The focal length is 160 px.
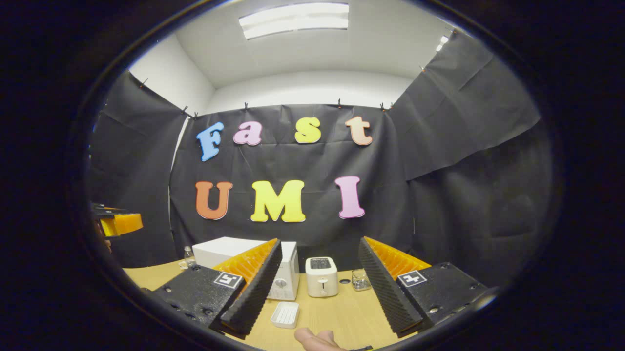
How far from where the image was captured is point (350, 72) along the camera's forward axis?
6.263 ft

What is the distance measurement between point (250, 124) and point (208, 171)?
0.54 metres

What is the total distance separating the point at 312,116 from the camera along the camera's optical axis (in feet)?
3.88

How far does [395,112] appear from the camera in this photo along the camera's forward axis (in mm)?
1068

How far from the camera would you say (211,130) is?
3.404 feet

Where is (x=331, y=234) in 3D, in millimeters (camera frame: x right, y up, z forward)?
(108, -396, 916)

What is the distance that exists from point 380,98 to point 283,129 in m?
1.49

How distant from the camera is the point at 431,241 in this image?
653mm

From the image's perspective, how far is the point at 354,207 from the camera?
959 millimetres

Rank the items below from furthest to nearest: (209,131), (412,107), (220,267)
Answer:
(209,131) > (412,107) > (220,267)

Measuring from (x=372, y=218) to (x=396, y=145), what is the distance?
25.74 inches

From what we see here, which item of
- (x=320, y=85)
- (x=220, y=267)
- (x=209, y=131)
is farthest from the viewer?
(x=320, y=85)

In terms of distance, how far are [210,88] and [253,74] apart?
0.77m

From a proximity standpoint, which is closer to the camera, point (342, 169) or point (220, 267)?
point (220, 267)

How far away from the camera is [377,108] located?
1.21 m

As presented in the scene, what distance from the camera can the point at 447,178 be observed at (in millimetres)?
597

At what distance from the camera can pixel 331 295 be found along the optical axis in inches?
18.14

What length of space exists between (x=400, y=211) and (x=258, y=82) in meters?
2.54

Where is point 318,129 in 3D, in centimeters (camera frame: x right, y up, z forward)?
(3.5, 43.3, 114.1)

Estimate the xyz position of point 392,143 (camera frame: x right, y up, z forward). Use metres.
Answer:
(0.615, 0.315, 1.080)

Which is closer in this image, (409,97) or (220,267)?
(220,267)

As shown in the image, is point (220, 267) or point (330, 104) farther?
point (330, 104)

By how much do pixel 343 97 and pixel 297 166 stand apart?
1.31 metres
